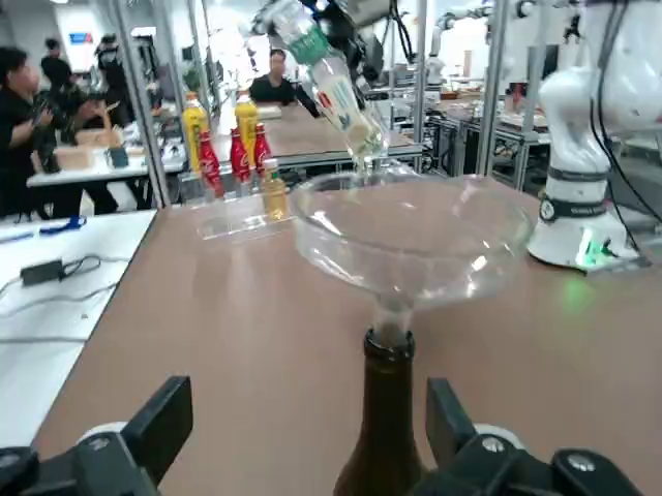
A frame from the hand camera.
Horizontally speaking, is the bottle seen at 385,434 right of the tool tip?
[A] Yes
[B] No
A

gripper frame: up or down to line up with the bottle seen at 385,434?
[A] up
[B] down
B

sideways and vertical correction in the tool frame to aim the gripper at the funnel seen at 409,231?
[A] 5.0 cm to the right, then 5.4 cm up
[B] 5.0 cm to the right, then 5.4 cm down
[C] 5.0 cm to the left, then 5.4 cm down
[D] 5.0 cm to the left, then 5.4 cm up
A

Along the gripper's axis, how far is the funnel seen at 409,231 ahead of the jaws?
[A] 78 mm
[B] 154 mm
A

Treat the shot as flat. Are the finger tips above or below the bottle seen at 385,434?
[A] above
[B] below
A

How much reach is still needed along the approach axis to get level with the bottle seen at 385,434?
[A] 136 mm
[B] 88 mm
B

